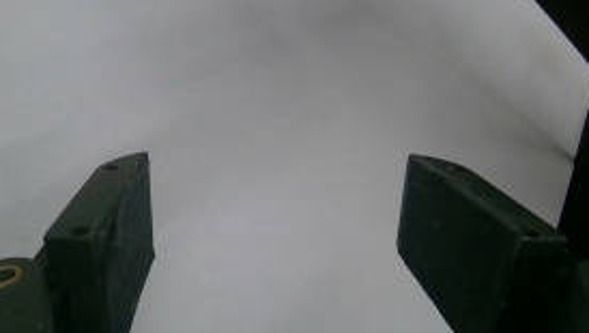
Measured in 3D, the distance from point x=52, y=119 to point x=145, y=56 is 5.0 centimeters.
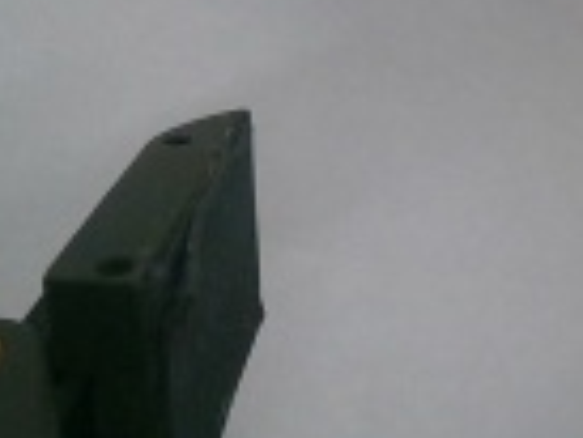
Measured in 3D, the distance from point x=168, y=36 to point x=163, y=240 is 10.4 centimeters.
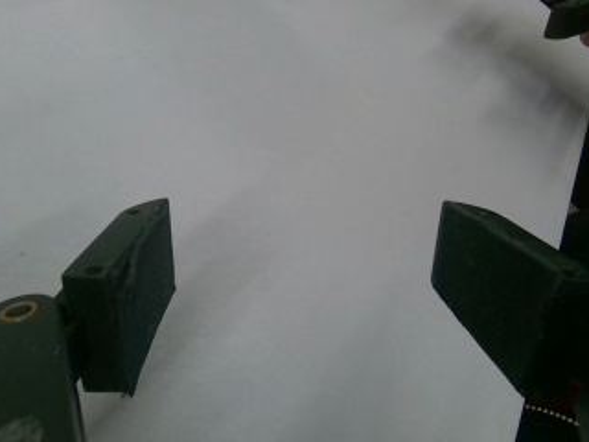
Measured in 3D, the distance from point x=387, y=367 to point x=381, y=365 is 0.3 centimeters.
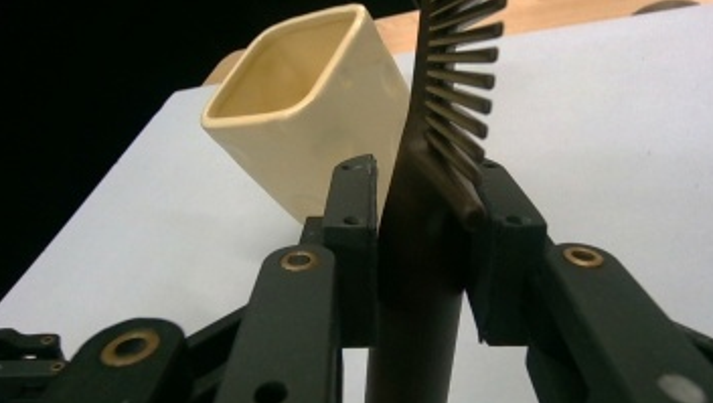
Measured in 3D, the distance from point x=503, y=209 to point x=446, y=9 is 4.0 centimeters.
